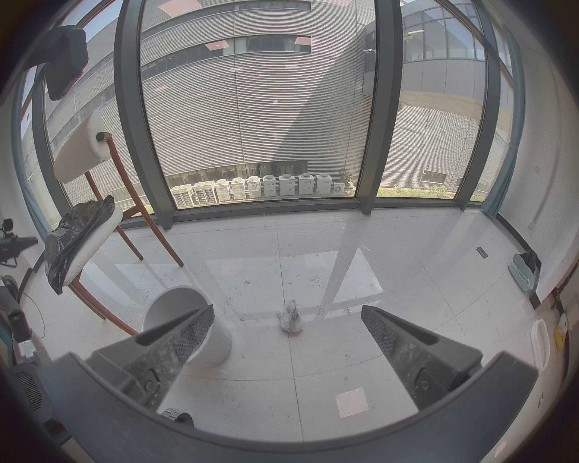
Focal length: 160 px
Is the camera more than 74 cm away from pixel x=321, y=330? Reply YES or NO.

NO

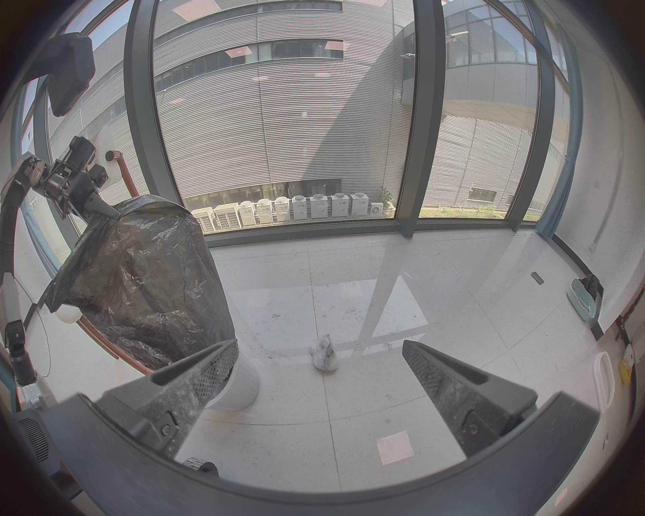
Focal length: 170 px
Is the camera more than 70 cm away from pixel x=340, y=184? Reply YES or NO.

YES

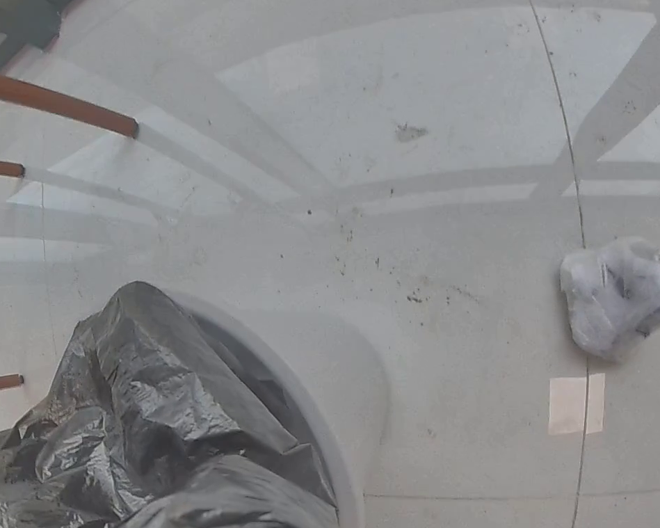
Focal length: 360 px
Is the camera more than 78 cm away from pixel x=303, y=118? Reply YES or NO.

NO

